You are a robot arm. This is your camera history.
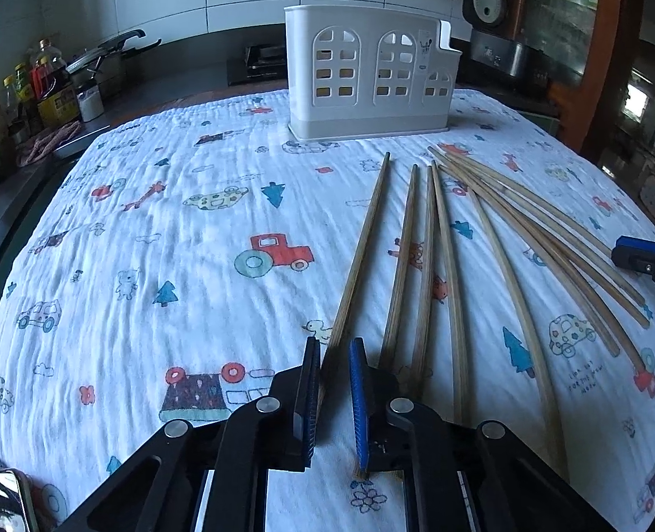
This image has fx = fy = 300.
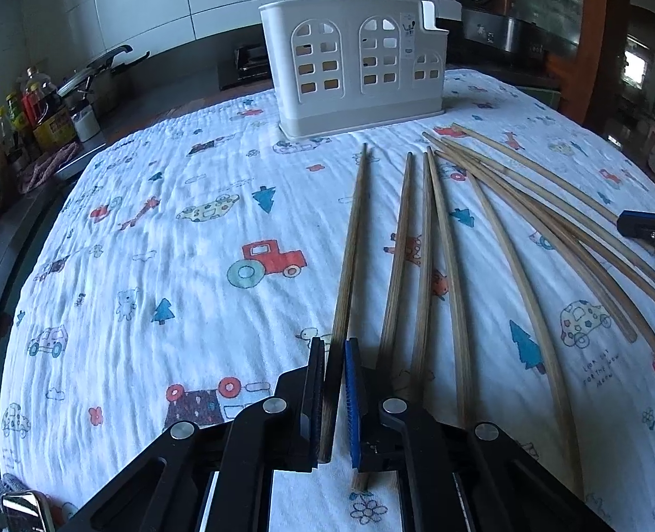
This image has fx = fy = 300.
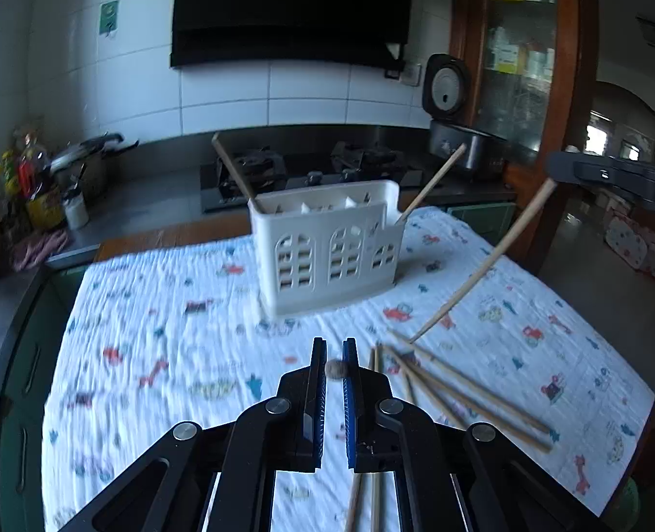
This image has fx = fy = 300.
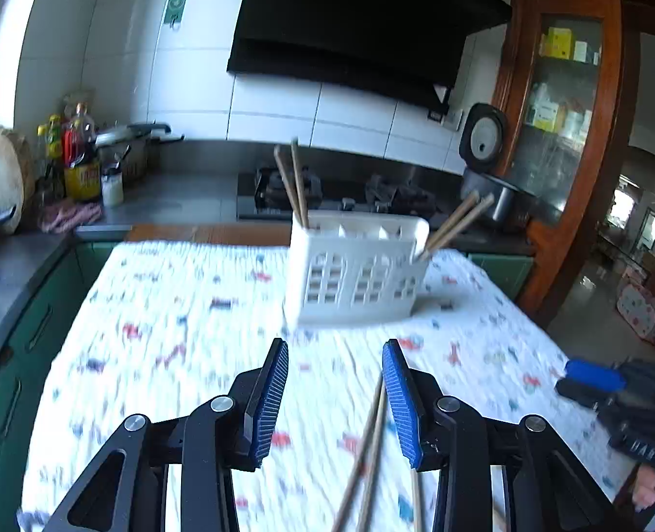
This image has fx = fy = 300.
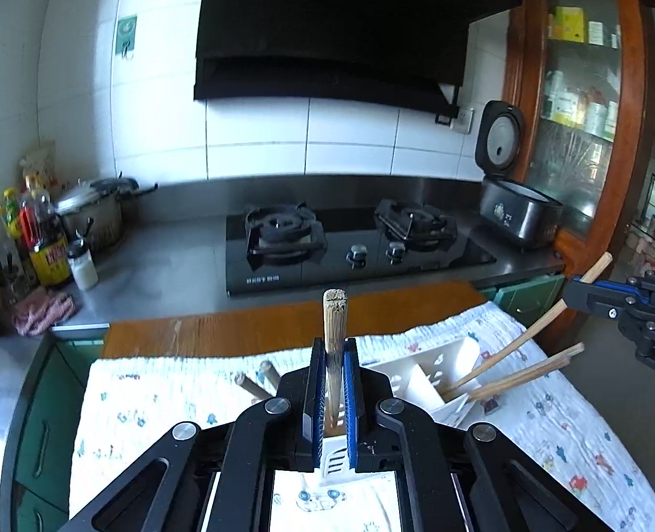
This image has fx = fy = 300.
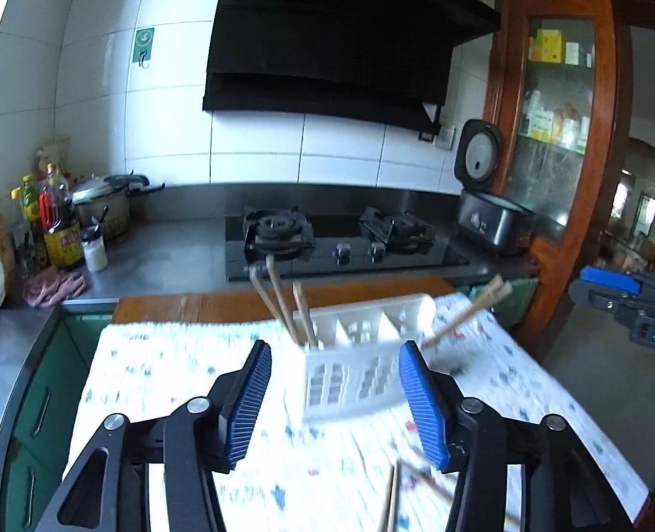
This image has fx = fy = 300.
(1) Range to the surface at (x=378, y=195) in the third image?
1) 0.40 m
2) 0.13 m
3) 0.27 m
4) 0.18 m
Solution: 1) 0.40 m
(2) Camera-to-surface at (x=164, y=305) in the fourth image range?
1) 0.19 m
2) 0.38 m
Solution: 2) 0.38 m
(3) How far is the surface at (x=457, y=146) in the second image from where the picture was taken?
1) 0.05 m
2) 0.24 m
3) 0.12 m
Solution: 2) 0.24 m
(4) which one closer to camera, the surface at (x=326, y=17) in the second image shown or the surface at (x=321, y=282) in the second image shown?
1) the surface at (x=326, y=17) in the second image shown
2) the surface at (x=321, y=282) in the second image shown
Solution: 2) the surface at (x=321, y=282) in the second image shown
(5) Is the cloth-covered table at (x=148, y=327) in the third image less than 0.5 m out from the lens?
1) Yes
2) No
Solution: 1) Yes
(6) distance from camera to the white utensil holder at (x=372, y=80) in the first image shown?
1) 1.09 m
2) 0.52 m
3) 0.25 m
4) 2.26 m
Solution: 3) 0.25 m
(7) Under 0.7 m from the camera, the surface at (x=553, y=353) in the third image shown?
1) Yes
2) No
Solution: 1) Yes
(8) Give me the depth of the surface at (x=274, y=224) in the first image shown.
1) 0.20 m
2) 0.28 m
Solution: 1) 0.20 m
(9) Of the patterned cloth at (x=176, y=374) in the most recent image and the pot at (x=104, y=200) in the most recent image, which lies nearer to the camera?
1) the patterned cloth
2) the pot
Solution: 1) the patterned cloth
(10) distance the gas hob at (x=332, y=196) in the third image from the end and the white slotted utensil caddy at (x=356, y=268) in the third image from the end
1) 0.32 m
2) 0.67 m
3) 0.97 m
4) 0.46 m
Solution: 2) 0.67 m
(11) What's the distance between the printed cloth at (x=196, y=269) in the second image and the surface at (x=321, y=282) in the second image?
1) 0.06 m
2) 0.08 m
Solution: 2) 0.08 m
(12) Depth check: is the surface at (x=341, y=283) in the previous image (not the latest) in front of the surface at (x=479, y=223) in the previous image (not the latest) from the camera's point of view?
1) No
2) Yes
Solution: 2) Yes
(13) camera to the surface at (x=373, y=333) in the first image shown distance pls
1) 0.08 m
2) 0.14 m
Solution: 2) 0.14 m
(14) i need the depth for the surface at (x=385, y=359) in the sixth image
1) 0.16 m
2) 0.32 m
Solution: 2) 0.32 m
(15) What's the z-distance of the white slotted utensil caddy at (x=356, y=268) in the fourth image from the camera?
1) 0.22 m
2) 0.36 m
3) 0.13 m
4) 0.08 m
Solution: 2) 0.36 m
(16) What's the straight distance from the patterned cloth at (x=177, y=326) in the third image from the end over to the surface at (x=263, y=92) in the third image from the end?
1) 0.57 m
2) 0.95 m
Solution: 2) 0.95 m
